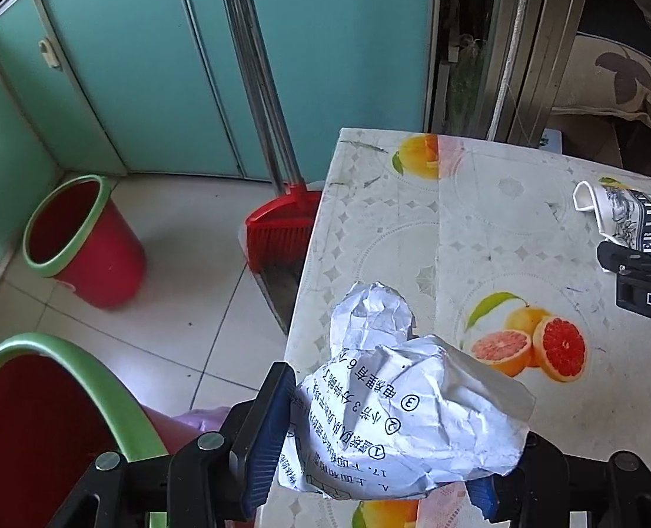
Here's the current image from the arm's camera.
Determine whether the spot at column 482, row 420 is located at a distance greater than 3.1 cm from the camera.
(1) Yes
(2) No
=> 1
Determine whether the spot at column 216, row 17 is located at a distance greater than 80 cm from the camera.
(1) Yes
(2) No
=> 2
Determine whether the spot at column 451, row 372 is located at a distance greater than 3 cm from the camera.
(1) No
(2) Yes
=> 2
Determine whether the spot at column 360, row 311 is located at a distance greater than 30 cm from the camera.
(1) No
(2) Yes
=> 1
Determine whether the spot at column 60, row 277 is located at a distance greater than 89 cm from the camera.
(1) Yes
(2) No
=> 2
